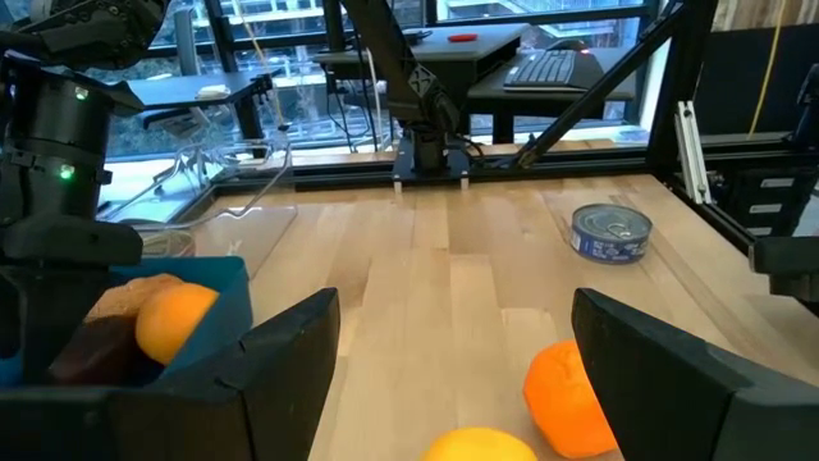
To slide the yellow fruit @ (484, 442) until it touches the orange fruit @ (174, 309), which way, left or right, must the yellow fruit @ (484, 442) be pushed as seen in the image? -> left
In this frame rotated by 180 degrees, is the orange fruit @ (174, 309) to the left or right of the yellow fruit @ (484, 442)? -> right
